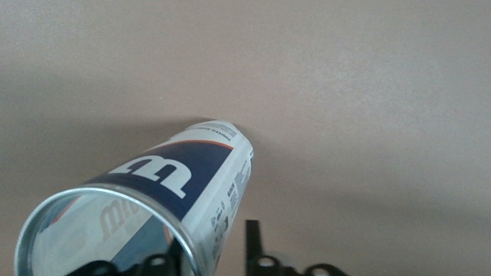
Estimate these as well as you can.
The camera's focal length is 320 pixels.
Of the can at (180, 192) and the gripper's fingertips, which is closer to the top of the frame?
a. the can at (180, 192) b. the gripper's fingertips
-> a. the can at (180, 192)
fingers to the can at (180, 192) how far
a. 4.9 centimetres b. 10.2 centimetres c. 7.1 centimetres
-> a. 4.9 centimetres
